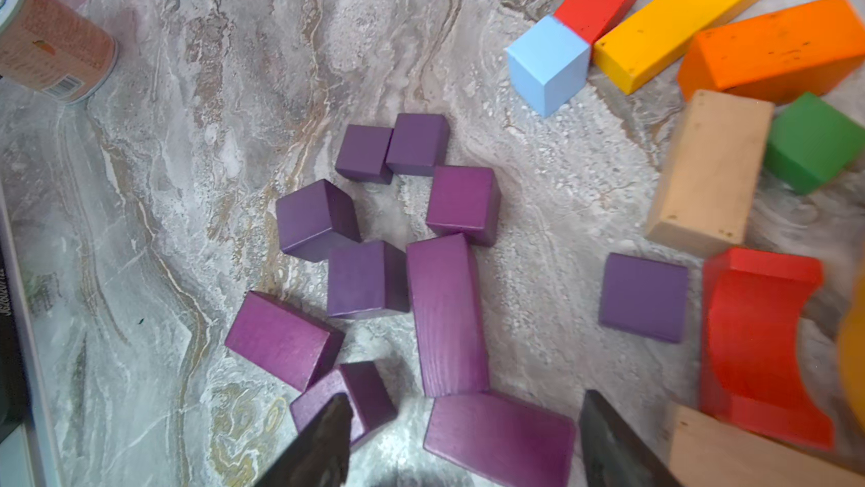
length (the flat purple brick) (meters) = 0.059
